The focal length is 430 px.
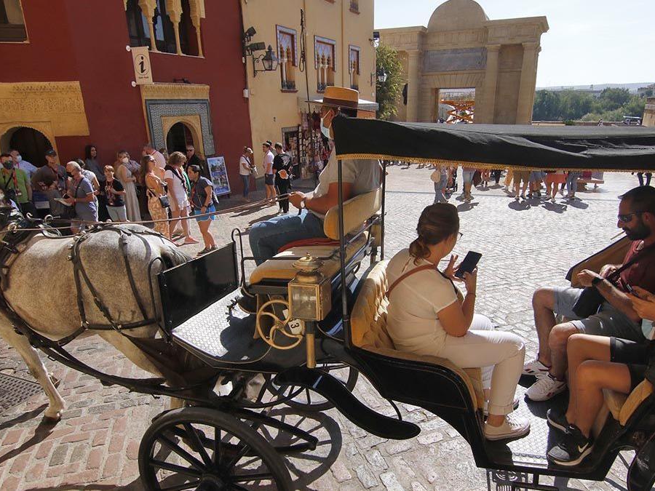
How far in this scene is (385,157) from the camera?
2060 millimetres

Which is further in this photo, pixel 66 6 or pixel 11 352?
pixel 66 6

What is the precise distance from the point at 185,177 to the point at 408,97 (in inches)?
1037

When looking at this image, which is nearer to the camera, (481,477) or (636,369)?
(636,369)

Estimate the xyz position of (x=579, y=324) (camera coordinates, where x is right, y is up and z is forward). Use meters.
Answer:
(1.58, -0.50, 2.65)

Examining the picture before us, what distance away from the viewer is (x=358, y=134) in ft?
6.69

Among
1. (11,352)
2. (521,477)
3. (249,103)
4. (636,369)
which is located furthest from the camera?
(249,103)

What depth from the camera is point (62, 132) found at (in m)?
9.66

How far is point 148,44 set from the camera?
1115cm

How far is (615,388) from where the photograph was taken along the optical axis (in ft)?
7.05

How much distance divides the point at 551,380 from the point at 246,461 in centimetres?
224

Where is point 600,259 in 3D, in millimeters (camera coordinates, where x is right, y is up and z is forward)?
(2113, -106, 3270)

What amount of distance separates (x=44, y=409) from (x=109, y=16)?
30.2ft

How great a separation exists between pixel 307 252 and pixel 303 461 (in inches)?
63.2

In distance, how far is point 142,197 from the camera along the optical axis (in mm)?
10797

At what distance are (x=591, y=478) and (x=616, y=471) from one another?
1.08m

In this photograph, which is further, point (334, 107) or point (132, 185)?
point (132, 185)

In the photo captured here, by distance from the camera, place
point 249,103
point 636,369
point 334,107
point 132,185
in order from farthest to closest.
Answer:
point 249,103 → point 132,185 → point 334,107 → point 636,369

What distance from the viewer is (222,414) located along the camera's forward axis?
246 cm

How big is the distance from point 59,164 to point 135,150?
80.5 inches

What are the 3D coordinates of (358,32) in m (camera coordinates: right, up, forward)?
(1.49, 10.15, 20.46)

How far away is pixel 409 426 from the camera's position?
102 inches

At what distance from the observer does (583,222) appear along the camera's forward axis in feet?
32.0
